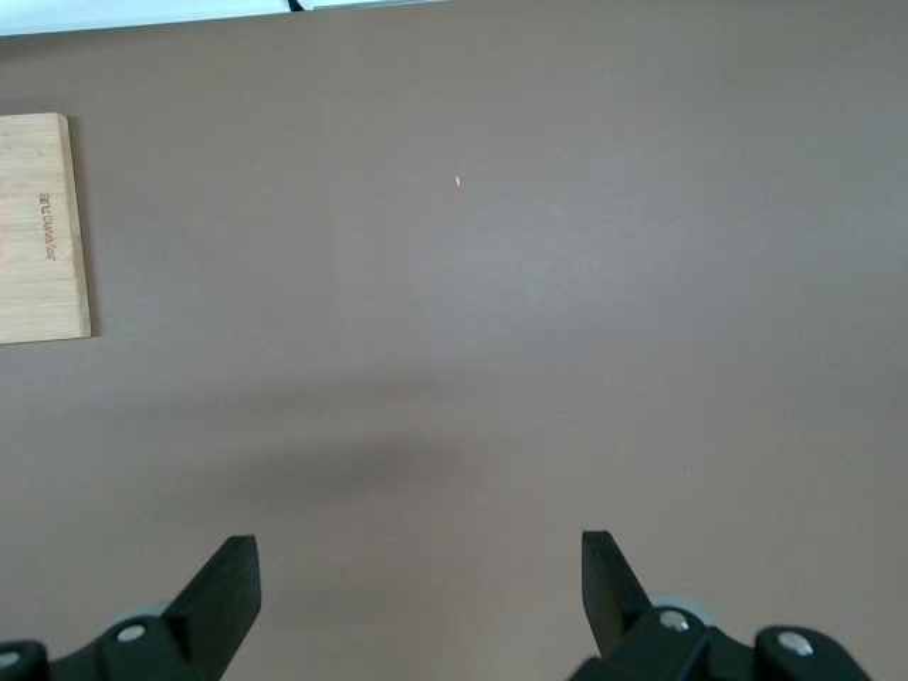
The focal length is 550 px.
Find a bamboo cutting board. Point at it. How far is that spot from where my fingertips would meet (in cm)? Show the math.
Where the fingertips would meet: at (421, 542), depth ≈ 16.4 cm
Bamboo cutting board: at (43, 270), depth ≈ 57.9 cm
Forward = object depth - fingertip depth = 57.9 - 16.4 = 41.5 cm
Right of the fingertips ≈ -43.1 cm
Down from the fingertips ≈ -13.7 cm
Distance = √(forward² + right² + down²) = √(41.5² + (-43.1)² + (-13.7)²) = 61.4 cm
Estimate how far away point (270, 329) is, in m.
0.60
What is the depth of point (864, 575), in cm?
61.6
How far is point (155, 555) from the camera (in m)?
0.61
